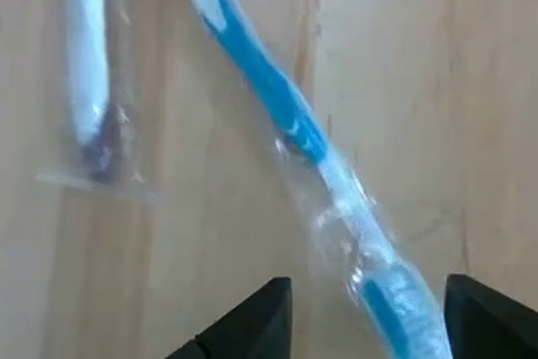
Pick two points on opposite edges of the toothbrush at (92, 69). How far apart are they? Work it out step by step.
Physical span ≈ 1.2 cm
Edge pixels: (68, 71), (109, 68)
Span in pixels = √((109 − 68)² + (71 − 68)²) = 41 px
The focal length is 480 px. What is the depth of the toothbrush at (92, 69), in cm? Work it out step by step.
Depth = focal length × physical span ÷ span in pixels = 480 × 1.2 ÷ 41 = 14.0 cm
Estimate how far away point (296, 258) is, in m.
0.134
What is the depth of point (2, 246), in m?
0.129
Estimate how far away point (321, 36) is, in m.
0.152
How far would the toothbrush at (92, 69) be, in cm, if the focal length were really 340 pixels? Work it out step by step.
Depth = focal length × physical span ÷ span in pixels = 340 × 1.2 ÷ 41 = 10.0 cm
